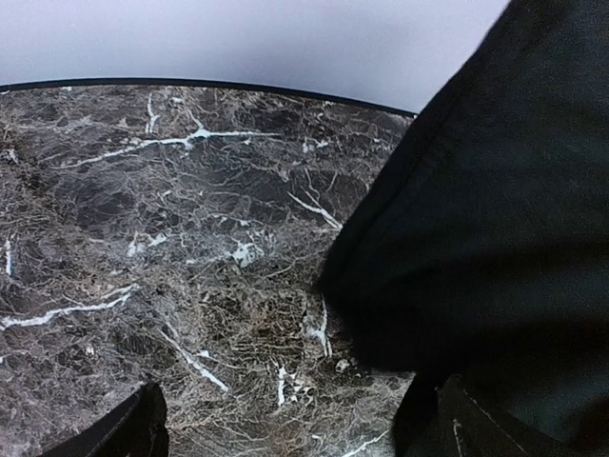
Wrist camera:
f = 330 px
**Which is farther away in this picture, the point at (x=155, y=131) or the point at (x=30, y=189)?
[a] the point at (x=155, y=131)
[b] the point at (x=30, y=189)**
a

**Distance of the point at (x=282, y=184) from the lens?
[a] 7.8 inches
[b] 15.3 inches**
b

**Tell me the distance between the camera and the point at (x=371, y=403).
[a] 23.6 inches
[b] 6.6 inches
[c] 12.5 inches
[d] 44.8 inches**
c

